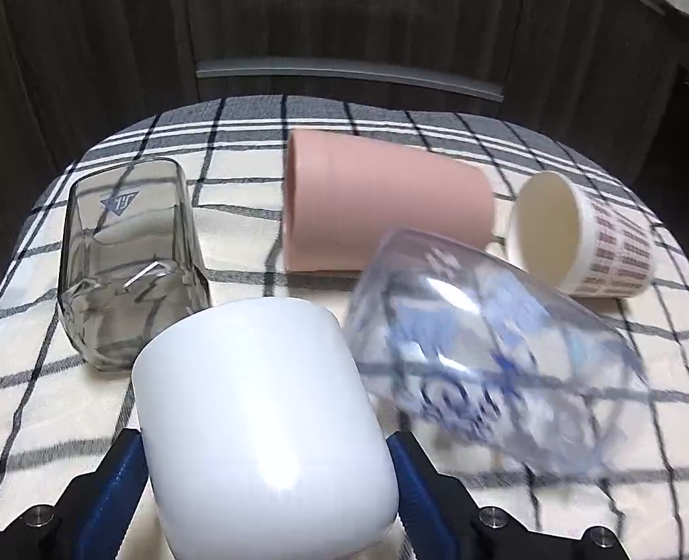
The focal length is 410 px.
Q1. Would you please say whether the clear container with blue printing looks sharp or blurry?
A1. It looks somewhat blurry.

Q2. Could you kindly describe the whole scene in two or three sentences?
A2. A gripper is holding one item above a surface covered with a checked cloth, where several cups and glasses of different materials and colours are gathered. Dark wood-look panels with a pale horizontal strip can be seen in the background.

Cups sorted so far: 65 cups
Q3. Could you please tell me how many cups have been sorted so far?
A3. 65 cups

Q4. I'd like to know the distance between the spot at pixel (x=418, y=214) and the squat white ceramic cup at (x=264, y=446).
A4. about 140mm

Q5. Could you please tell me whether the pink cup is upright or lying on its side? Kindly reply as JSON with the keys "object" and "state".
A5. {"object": "pink cup", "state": "lying on its side"}

